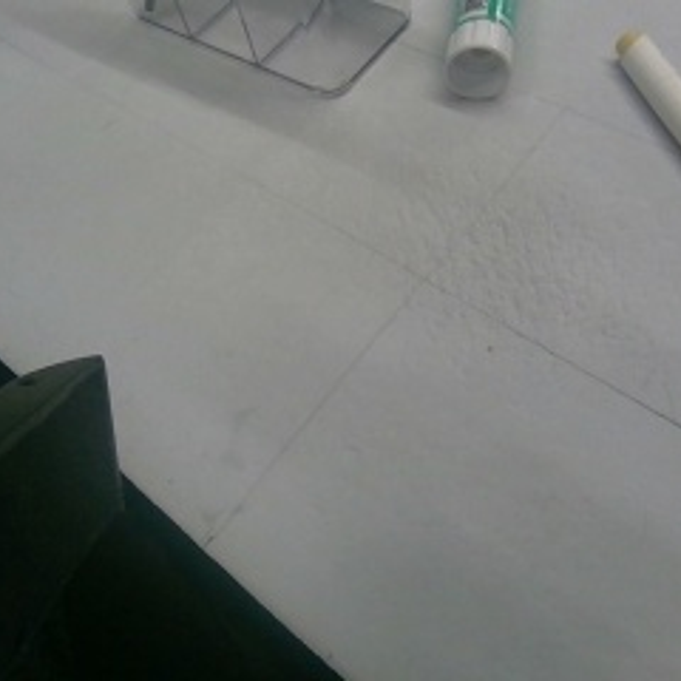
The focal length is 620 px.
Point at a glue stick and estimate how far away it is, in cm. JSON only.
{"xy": [480, 38], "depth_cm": 22.2}
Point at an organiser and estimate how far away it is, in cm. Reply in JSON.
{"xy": [316, 41], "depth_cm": 27.1}
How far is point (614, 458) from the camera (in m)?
0.174
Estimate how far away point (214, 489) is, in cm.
18.7
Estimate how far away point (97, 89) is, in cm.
27.9
